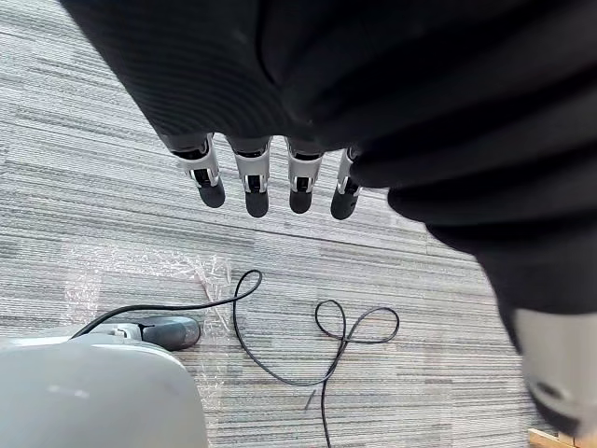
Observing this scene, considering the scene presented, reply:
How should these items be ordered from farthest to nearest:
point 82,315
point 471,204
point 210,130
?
point 82,315 > point 210,130 > point 471,204

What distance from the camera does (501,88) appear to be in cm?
4.5

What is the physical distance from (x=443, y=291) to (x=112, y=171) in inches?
31.64

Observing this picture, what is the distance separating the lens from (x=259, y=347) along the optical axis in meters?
0.591

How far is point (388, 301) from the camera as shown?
0.682 meters

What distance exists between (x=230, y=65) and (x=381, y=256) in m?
0.660

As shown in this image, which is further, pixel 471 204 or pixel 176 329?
pixel 176 329

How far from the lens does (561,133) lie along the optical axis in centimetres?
4.6

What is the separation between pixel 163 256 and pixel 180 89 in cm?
55.7

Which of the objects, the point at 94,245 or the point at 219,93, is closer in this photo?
the point at 219,93

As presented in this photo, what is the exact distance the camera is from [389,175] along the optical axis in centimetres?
7.0

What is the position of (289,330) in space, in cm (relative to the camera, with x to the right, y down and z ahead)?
(-3.6, 21.3, 61.1)

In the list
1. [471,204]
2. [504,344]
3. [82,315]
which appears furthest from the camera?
[504,344]

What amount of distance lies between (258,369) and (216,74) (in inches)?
24.23

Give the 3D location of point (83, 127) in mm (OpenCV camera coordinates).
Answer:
(-435, -205, 550)

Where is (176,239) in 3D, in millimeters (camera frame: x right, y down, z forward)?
(-263, 14, 571)

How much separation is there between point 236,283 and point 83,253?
0.287 m

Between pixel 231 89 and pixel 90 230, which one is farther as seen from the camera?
pixel 90 230

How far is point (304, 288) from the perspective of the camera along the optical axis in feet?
2.060

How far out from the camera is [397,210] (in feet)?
0.273

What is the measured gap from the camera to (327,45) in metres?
0.051

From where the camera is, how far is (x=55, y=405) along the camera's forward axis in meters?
0.193

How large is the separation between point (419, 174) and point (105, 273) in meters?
0.629
